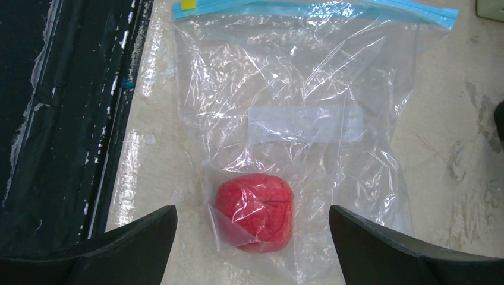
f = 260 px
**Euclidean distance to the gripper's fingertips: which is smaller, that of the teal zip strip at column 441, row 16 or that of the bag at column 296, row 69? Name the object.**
The bag.

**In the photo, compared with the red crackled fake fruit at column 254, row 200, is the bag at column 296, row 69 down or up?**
Up.

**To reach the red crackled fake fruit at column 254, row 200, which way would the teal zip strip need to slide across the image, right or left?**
Left.

